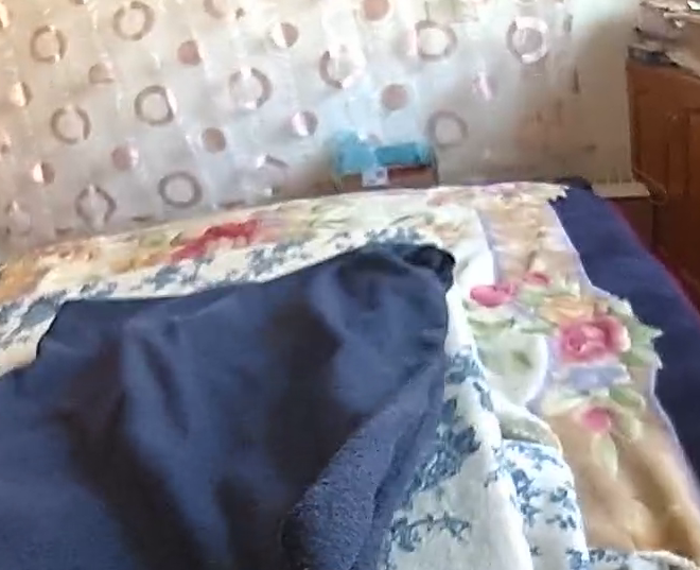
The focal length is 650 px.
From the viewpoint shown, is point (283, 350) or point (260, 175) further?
point (260, 175)

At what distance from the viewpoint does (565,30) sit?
1.971 m

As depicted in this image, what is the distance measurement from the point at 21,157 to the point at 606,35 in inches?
81.29

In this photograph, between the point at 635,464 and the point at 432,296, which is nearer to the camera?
the point at 432,296

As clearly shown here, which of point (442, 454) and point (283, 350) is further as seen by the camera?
point (283, 350)

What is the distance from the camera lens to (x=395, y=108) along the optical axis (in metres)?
2.125

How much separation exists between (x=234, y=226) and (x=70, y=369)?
115.6cm

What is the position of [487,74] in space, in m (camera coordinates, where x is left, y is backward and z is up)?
(-0.443, -2.048, 0.704)

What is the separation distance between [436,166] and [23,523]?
187.9cm

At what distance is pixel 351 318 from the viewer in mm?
310

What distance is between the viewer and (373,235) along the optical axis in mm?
1320

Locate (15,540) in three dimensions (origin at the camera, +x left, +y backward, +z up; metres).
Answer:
(0.118, -0.194, -0.084)

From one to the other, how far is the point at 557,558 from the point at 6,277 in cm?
139.6

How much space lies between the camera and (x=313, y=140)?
7.132 ft

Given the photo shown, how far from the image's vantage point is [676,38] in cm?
167.3

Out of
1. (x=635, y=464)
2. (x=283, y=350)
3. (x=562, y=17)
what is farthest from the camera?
(x=562, y=17)

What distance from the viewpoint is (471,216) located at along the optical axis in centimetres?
135.0

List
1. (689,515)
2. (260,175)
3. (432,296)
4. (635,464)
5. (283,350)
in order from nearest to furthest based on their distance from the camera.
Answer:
(283,350), (432,296), (689,515), (635,464), (260,175)

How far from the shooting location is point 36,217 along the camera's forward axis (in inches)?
89.23

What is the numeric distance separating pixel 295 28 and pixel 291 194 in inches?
22.82

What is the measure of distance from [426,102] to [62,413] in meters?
1.966

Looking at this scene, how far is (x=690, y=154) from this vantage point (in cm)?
167.5

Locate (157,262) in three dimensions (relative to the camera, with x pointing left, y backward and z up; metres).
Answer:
(0.411, -1.376, 0.058)
